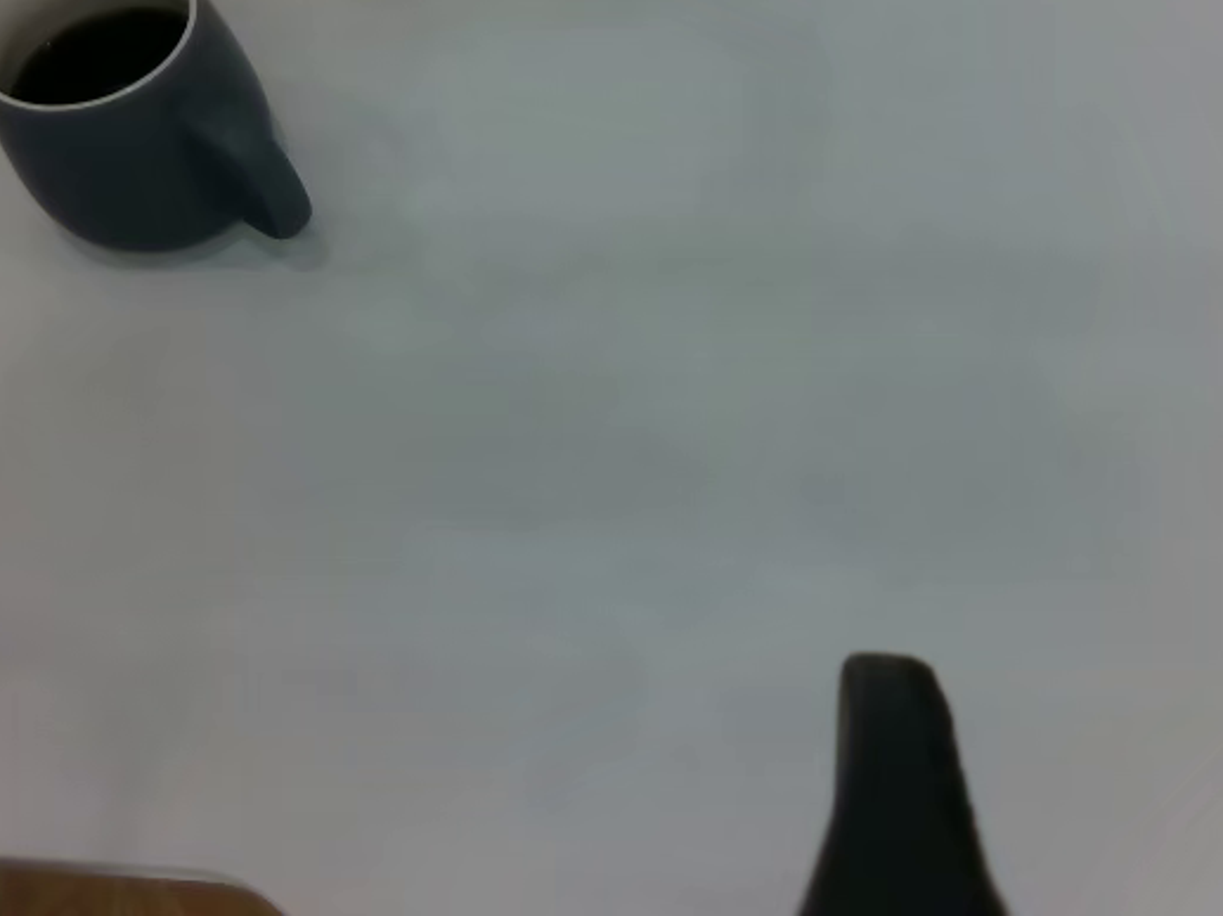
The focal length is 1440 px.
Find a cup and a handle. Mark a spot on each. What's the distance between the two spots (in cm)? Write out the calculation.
Cup: pixel (152, 164), depth ≈ 51.0 cm
Handle: pixel (242, 145), depth ≈ 51.6 cm
Difference across the image ≈ 3.1 cm
Depth difference = 51.6 - 51.0 = 0.6 cm
Total distance = sqrt(difference across the image^2 + depth difference^2) = sqrt(3.1^2 + 0.6^2) = 3.2 cm
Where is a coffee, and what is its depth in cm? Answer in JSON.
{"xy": [88, 62], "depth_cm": 54.0}
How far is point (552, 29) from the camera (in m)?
0.607
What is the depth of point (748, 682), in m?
0.472
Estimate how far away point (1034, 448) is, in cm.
51.2
